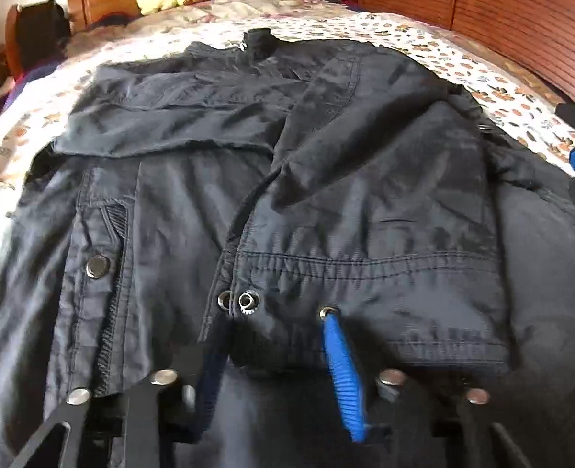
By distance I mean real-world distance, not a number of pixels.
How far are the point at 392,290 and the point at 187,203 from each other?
0.12m

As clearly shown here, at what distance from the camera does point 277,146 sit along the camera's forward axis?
197 mm

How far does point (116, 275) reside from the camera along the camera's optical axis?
13.6cm

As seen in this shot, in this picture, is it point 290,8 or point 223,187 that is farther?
point 290,8

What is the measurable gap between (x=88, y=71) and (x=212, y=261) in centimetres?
63.6

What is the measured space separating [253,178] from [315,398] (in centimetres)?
13.2

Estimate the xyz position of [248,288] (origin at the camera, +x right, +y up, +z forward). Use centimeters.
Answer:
(-1.7, -2.4, 12.8)

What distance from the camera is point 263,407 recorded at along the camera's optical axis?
0.316 ft

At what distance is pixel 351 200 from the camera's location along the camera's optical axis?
0.479 feet

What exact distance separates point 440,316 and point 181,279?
0.12m

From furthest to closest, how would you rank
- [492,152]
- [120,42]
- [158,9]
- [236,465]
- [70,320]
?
[158,9] > [120,42] > [492,152] > [70,320] > [236,465]

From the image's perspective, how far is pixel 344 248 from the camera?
5.28 inches

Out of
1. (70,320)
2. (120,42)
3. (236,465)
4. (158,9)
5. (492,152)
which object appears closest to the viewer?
(236,465)

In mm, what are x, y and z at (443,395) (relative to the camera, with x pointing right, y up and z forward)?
(45, -45, 66)

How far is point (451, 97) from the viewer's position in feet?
1.01

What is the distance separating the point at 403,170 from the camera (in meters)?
0.15

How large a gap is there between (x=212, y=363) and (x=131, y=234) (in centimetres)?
10.4

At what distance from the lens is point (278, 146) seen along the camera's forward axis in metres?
0.20

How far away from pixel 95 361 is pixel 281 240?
0.10m

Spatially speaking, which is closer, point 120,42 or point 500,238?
point 500,238

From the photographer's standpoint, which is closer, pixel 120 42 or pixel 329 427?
pixel 329 427

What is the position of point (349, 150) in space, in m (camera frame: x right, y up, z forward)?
(0.037, 0.050, 0.169)

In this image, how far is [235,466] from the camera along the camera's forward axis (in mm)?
78
